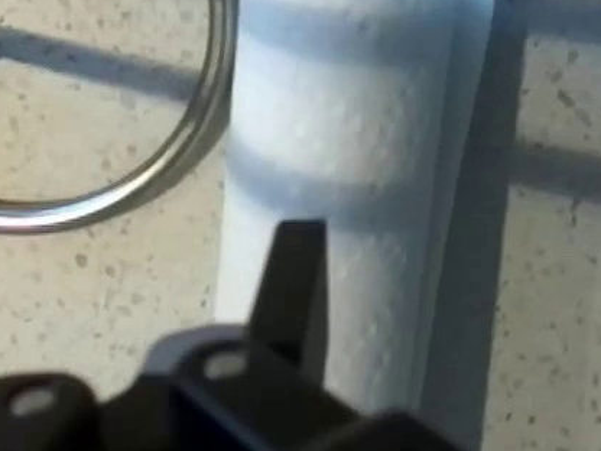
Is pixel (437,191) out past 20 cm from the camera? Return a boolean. true
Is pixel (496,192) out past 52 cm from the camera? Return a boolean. false
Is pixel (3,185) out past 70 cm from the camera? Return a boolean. false
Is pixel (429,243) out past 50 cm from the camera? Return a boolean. false
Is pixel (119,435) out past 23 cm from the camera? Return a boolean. false
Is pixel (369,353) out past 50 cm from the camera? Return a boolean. false
